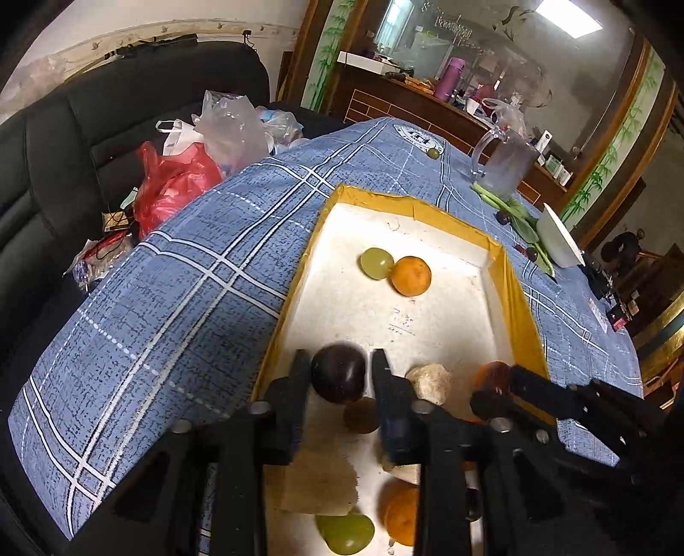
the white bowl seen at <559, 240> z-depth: 345mm
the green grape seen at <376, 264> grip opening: 27mm
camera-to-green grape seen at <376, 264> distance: 199mm
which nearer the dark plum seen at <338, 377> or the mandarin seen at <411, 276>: the dark plum
